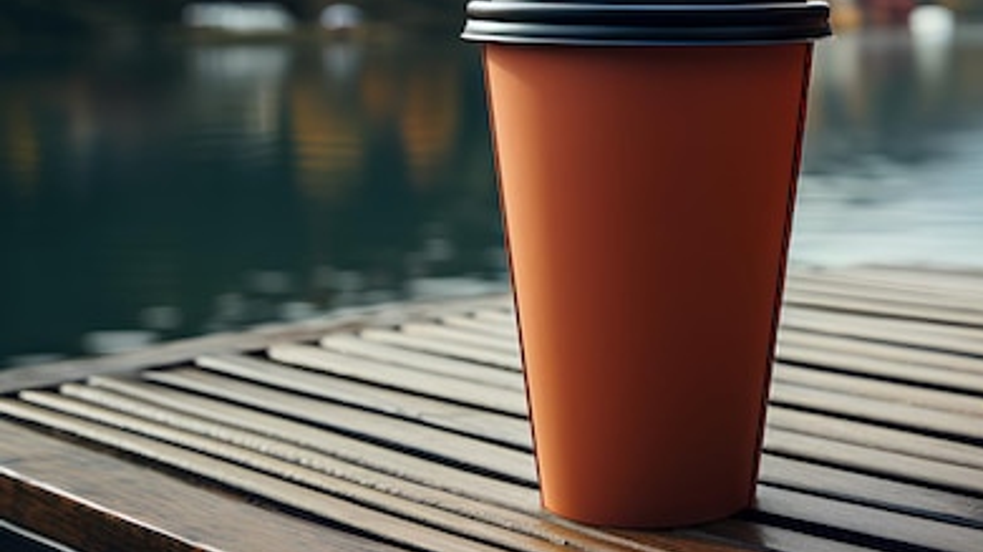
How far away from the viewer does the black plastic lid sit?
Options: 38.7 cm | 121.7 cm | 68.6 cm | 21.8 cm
68.6 cm
